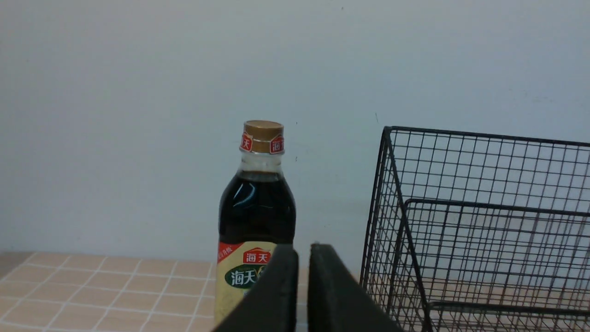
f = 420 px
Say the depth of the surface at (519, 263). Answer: approx. 24.3 inches
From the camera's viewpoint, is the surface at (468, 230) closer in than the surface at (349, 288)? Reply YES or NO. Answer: NO
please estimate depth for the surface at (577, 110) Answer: approx. 22.1 inches
